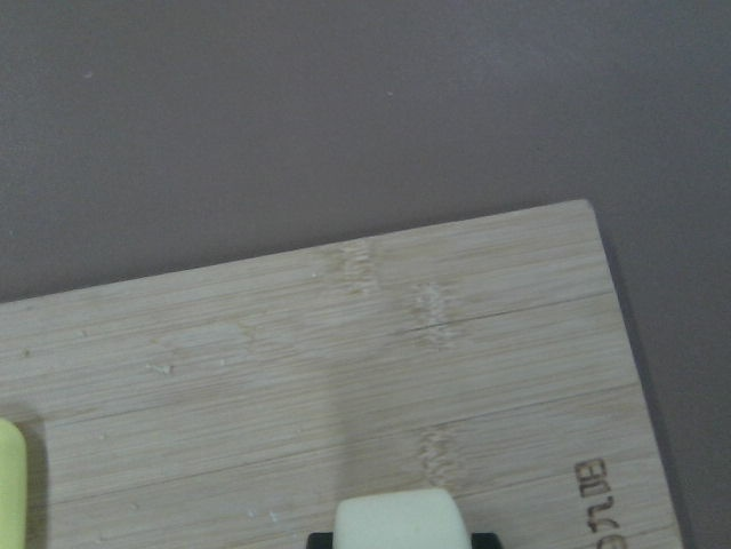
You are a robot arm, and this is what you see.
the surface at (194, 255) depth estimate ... 19 centimeters.
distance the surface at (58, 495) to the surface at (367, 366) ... 10 centimeters.
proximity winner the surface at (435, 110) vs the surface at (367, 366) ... The surface at (367, 366).
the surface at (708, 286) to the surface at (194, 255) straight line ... 19 centimeters.
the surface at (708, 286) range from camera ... 20 centimeters.
